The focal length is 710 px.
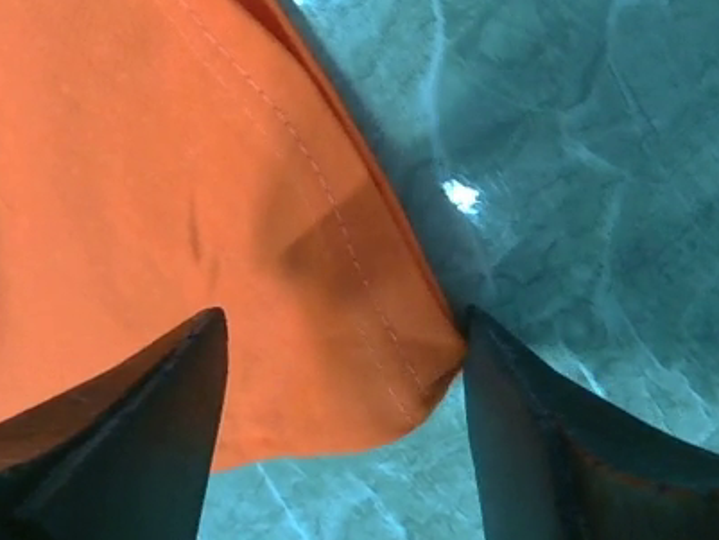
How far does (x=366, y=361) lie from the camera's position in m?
0.166

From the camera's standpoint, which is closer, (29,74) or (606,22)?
(606,22)

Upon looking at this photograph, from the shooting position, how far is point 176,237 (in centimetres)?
16.7

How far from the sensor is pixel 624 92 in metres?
0.112

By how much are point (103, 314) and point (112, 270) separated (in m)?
0.019

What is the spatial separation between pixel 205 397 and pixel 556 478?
0.075m

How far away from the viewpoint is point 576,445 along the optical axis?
0.079 metres

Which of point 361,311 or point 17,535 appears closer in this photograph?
point 17,535

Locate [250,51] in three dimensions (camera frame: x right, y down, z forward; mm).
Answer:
(-21, -41, 131)

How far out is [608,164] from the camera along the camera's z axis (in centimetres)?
11.9

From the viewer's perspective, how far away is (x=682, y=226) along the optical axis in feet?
0.398

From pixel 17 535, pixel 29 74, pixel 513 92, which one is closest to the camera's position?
pixel 17 535

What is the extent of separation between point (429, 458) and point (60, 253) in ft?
0.360

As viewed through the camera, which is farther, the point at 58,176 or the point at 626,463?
the point at 58,176

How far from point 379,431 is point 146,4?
113 millimetres

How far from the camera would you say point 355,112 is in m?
0.131

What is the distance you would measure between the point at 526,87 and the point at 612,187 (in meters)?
0.023

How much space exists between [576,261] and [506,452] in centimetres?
4.6

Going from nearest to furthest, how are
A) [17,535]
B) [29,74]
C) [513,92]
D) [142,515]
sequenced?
[17,535], [142,515], [513,92], [29,74]

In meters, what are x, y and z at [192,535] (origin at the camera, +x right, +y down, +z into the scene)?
(-0.029, 0.047, 0.126)

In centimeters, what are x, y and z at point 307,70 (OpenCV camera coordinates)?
(-1.0, -3.7, 12.9)

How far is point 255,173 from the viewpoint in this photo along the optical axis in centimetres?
14.7

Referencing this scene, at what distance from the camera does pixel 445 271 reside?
145mm
